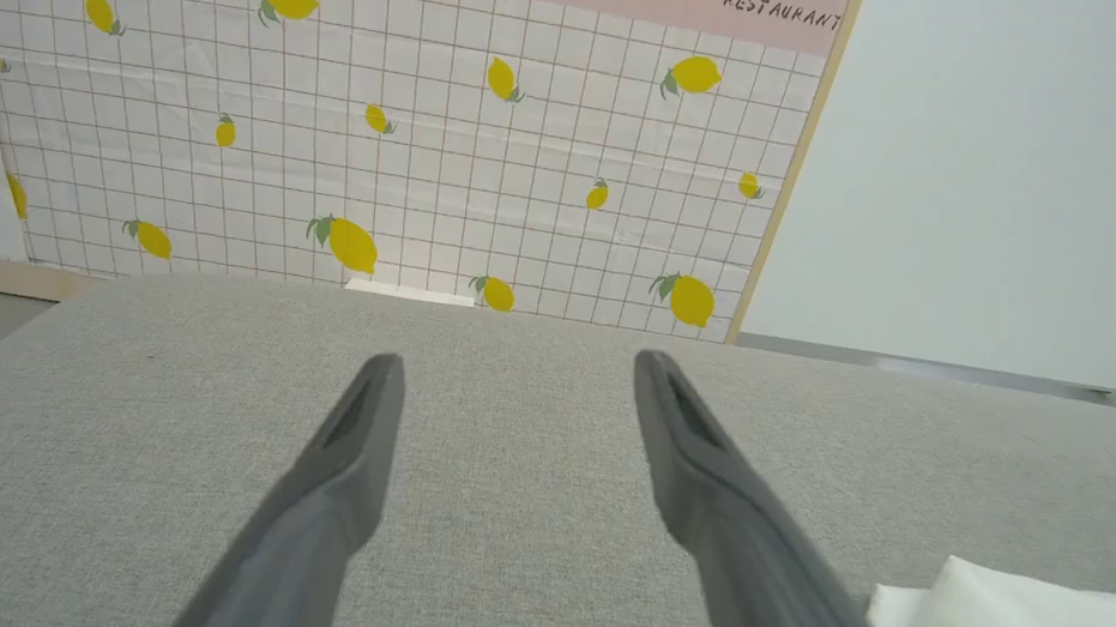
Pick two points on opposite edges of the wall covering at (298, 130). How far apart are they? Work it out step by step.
Actual size ~ 126.9 cm
Edge pixels: (0, 130), (801, 130)
Size in pixels = 801 - 0 = 801 px
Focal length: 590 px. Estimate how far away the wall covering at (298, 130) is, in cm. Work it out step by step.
Depth = focal length * actual size / size in pixels = 590 * 126.9 / 801 = 93.5 cm
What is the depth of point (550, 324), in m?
0.496
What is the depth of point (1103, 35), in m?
0.944
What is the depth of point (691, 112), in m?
0.884
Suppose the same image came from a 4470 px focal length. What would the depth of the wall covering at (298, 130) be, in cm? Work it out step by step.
Depth = focal length * actual size / size in pixels = 4470 * 126.9 / 801 = 708.2 cm
